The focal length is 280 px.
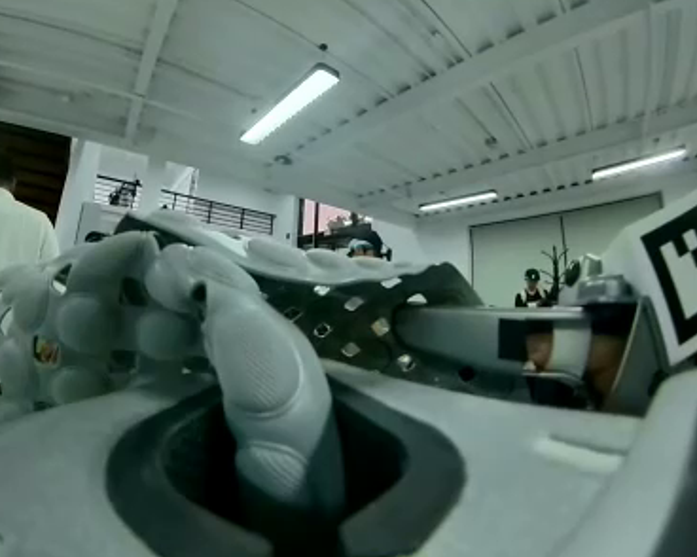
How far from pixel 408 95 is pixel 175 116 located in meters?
2.191

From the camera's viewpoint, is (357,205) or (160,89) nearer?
(160,89)

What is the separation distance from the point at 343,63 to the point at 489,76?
40.95 inches

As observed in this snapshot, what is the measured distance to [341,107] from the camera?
223.8 cm

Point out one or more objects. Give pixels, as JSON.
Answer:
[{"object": "mat", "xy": [127, 315]}]

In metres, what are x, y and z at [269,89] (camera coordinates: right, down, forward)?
(-0.587, -1.533, 1.939)

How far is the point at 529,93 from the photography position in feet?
6.580

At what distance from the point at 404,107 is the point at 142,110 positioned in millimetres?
2459

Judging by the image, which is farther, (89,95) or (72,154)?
(72,154)

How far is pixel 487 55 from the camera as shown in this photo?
5.177 ft

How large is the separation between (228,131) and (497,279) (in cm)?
494.4

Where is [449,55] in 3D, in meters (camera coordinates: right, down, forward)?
(0.793, -1.488, 1.638)

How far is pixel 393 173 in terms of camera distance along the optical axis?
3732 millimetres

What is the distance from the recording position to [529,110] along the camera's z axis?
223.7 cm

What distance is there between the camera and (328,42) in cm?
148.7

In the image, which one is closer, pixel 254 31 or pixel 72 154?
pixel 254 31

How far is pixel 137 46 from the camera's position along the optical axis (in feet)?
3.939

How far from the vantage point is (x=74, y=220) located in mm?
2408
